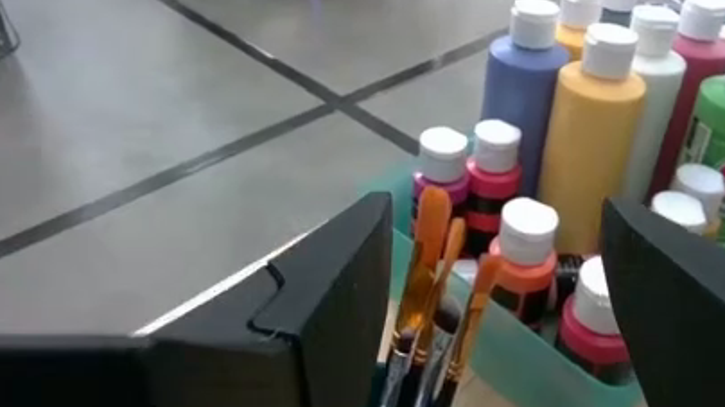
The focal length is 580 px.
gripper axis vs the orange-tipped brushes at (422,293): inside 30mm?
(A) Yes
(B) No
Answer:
B
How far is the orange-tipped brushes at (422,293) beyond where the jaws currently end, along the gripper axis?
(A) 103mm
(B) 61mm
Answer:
B
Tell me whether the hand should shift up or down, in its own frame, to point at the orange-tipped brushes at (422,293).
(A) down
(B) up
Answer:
A
